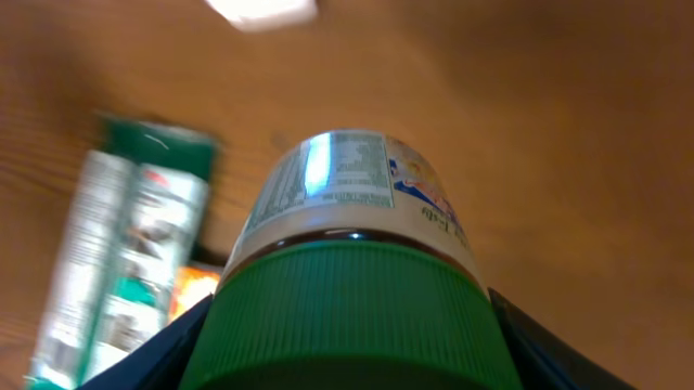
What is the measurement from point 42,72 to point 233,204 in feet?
0.924

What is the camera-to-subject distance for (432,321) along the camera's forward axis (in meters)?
0.058

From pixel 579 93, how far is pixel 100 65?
49.2 cm

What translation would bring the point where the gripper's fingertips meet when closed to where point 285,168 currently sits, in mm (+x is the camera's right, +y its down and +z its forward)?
(-16, -42, 5)

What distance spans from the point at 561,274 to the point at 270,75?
13.20 inches

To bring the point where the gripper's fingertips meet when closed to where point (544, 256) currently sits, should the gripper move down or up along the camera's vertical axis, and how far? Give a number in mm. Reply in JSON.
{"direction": "down", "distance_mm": 22}

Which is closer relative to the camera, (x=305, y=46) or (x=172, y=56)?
(x=305, y=46)

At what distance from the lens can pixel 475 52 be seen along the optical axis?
32.1 cm

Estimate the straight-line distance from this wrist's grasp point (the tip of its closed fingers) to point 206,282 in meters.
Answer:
0.293

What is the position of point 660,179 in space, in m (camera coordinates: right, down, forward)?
(0.272, -0.012, 0.299)

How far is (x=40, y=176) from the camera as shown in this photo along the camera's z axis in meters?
0.410

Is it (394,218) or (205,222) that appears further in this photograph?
(205,222)

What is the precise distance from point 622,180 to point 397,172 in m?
0.315

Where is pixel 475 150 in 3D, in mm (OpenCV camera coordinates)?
(122, -40, 325)

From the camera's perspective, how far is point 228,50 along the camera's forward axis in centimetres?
36.3

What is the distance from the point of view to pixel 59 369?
14.17 inches

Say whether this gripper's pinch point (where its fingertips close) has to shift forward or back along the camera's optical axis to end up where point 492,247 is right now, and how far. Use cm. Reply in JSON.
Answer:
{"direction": "forward", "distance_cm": 23.0}

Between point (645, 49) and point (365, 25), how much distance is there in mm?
243

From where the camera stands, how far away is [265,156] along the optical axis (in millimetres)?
361

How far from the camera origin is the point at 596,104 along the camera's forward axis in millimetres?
305

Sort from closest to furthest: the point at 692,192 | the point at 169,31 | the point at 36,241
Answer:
the point at 692,192 → the point at 169,31 → the point at 36,241

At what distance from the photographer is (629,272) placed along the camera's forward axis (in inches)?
12.04

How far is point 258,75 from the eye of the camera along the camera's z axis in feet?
1.176

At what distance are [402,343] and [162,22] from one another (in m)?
0.435

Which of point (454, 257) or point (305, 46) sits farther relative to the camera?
point (305, 46)

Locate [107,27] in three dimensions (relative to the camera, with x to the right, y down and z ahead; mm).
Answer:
(-263, -185, 388)

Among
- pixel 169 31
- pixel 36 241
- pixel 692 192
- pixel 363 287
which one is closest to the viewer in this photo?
pixel 363 287
